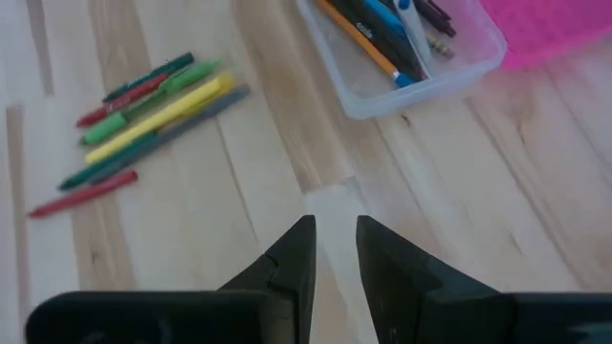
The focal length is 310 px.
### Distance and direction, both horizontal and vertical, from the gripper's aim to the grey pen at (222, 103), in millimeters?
left by 84, then up by 20

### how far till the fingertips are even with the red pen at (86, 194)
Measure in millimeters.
127

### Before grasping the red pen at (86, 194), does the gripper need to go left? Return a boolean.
True

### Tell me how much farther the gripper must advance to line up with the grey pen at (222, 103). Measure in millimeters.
175

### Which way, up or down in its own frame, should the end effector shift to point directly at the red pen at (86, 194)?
down

